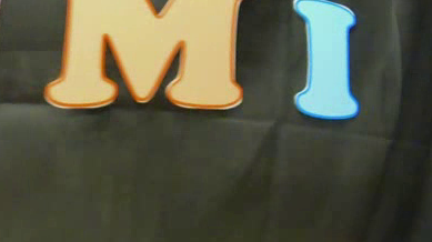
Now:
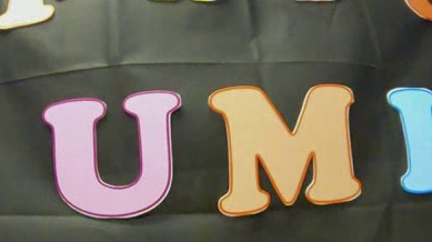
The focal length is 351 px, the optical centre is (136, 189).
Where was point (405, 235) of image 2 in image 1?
[293, 166]
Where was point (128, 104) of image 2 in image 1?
out of view
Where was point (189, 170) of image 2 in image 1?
[16, 49]
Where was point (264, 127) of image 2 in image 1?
[121, 3]
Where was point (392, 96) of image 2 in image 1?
[300, 2]
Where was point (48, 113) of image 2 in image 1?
out of view
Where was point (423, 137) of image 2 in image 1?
[332, 56]
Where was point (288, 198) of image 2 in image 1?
[141, 93]
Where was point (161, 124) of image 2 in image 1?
out of view
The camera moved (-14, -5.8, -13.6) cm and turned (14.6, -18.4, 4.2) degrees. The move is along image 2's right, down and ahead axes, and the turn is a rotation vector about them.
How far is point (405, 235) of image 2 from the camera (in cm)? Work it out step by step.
In image 1: (293, 166)
Lens distortion: too large to triangulate
Depth by eye ≈ 61.4 cm
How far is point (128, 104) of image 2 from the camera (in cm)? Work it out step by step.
In image 1: out of view, so can't triangulate
Depth by eye ≈ 73.3 cm
